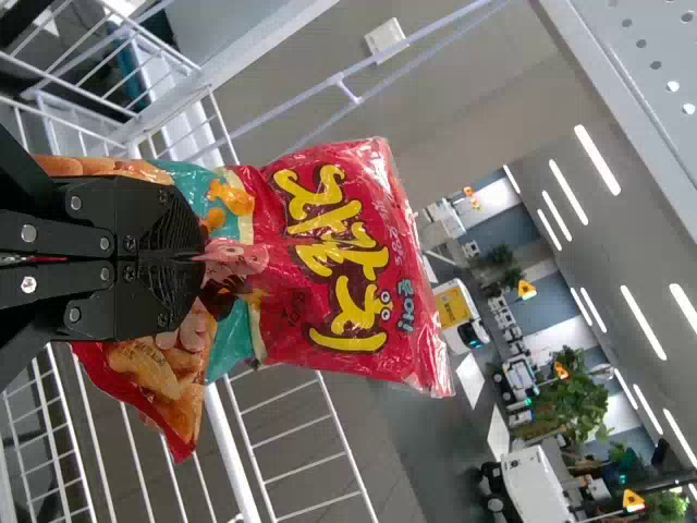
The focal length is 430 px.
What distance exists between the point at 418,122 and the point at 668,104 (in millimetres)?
1160

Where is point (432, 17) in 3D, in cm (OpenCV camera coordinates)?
(27.2, -76.5, 135.7)

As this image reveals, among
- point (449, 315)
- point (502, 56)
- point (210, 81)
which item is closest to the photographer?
point (210, 81)

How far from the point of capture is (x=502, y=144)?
1705mm

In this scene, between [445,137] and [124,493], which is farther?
[445,137]

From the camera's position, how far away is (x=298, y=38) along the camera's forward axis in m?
1.55

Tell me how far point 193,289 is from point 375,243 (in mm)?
94

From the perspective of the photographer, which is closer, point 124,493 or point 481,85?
point 124,493

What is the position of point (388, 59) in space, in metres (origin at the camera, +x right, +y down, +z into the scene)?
(0.134, -0.655, 1.410)

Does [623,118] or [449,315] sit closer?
[623,118]

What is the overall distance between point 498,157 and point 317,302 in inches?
71.29

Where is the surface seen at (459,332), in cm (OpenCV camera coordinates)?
(114.3, 77.7, 439.1)

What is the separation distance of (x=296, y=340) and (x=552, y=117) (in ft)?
5.74

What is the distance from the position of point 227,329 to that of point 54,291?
0.391ft

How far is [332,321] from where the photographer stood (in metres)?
0.21

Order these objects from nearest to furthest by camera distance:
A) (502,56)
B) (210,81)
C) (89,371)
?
(89,371) < (210,81) < (502,56)

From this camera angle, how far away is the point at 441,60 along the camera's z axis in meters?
1.33

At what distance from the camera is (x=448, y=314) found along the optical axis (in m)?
4.48

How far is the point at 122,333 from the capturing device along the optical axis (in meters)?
0.14

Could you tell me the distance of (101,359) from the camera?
0.626 ft

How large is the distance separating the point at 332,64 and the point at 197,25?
0.71 meters

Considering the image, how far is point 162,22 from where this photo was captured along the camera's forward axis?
193.7 cm

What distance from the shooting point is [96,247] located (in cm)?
13.1
